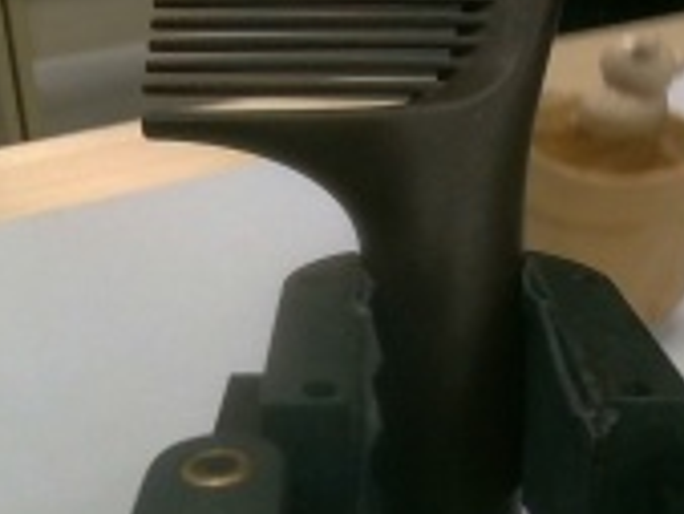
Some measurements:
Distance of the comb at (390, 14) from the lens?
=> 3.5 in
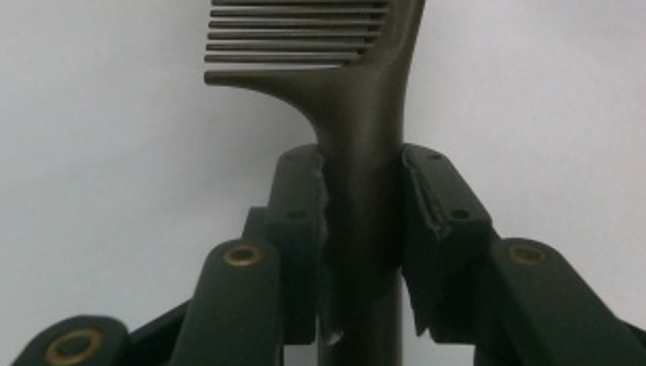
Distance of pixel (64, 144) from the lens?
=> 5.4 in
